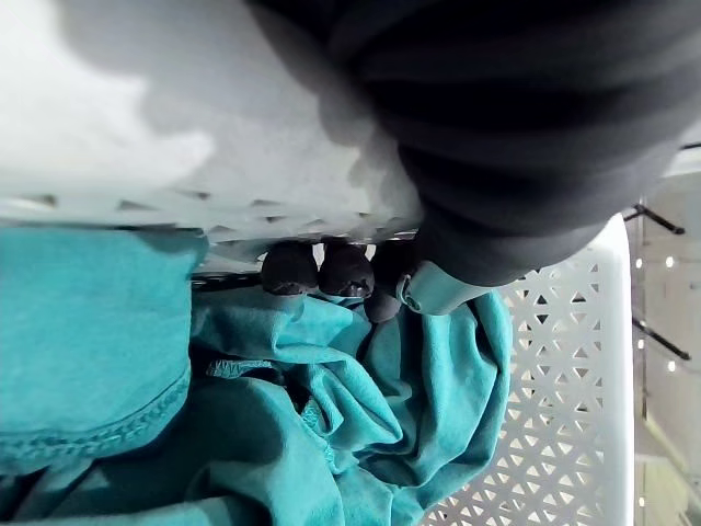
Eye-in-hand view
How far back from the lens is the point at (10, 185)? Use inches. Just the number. 1.8
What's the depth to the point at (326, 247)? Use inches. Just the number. 3.9
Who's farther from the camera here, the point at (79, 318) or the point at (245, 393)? point at (245, 393)
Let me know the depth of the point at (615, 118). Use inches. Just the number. 1.7
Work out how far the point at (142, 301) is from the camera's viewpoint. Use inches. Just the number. 2.7
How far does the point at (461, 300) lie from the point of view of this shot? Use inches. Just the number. 3.6
